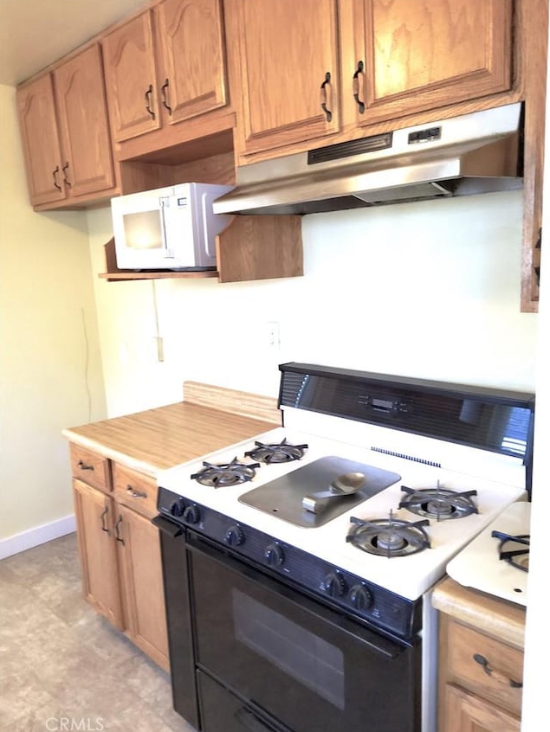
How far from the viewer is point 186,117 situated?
1875mm

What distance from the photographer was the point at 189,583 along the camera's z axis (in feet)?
5.40

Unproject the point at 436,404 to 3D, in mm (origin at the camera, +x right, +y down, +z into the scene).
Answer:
(463, 111, 1581)

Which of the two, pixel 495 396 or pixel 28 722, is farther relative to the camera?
pixel 28 722

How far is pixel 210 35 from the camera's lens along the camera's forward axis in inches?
68.2

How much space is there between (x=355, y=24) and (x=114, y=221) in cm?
117

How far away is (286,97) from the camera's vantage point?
61.0 inches

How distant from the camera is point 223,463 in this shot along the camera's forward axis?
178 cm

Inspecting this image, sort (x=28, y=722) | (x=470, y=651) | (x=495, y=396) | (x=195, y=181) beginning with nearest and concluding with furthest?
(x=470, y=651) → (x=495, y=396) → (x=28, y=722) → (x=195, y=181)

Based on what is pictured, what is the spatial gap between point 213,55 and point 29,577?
8.53 feet

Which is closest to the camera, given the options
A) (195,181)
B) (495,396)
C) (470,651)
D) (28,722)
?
(470,651)

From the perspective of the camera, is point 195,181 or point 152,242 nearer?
point 152,242

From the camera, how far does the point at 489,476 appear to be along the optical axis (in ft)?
4.84

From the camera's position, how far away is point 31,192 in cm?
290

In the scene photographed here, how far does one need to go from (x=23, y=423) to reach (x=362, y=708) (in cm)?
250

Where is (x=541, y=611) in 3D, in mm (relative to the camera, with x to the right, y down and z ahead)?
(328, 302, 677)

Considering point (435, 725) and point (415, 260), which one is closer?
point (435, 725)

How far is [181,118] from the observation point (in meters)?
1.90

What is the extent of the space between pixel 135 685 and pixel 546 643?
186 cm

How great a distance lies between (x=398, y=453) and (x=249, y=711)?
838 millimetres

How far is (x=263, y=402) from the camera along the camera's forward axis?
7.25 feet

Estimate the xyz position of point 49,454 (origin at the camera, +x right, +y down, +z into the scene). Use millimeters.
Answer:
(-1316, 519, 3212)

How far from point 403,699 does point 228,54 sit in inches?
70.8
